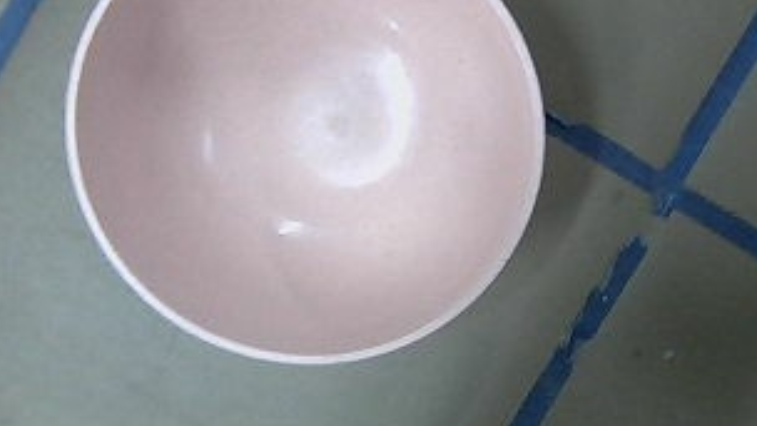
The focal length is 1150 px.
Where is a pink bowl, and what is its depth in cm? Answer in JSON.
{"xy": [307, 108], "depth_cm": 44.5}
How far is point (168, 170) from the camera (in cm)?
40.9
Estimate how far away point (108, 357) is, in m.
0.46
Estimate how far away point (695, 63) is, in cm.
45.1
